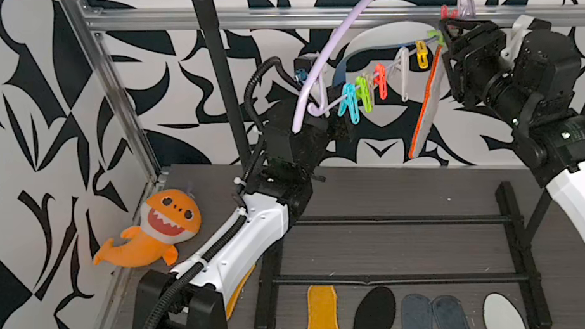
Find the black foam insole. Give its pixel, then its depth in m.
(376, 314), 0.979 m
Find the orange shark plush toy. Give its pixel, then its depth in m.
(169, 217), 1.024 m
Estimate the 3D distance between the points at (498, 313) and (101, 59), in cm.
97.7
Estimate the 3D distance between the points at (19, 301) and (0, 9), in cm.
46.6
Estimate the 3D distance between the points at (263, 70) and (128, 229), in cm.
62.6
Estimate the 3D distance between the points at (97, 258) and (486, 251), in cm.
83.8
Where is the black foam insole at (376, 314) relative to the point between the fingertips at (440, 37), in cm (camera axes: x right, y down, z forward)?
-8.5, 46.0, 27.2
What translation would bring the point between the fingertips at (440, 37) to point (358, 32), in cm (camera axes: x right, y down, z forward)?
-12.0, -3.9, 7.7
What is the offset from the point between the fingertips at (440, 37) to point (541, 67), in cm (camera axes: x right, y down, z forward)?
8.4, 9.9, -17.2
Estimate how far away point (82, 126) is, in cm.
96.8
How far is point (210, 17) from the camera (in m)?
0.629
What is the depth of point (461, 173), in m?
1.278
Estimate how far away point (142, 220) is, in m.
1.034
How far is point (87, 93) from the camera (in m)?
0.989
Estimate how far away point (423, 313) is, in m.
0.974
